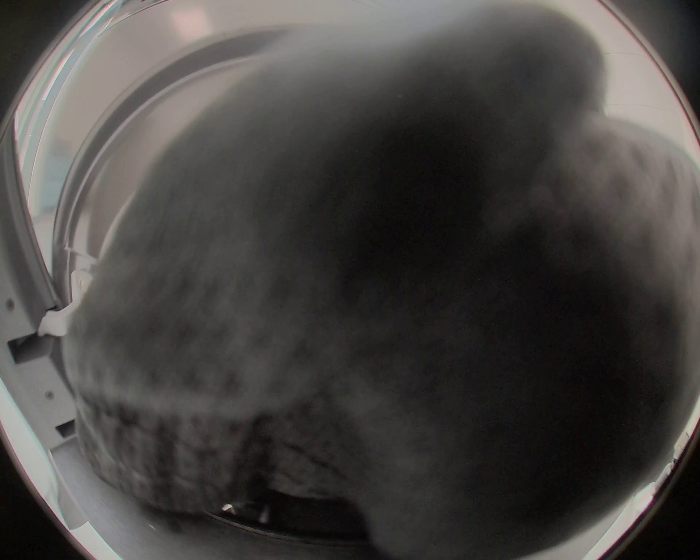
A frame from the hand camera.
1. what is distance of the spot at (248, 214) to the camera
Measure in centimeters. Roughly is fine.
Approx. 8cm.
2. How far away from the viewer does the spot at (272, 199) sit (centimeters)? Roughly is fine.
Approx. 8cm.
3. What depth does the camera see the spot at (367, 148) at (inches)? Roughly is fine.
Approx. 3in.
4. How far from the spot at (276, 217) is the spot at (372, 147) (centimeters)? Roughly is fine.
Approx. 6cm.
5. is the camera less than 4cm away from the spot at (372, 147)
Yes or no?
No.
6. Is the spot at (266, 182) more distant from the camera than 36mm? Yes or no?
Yes.
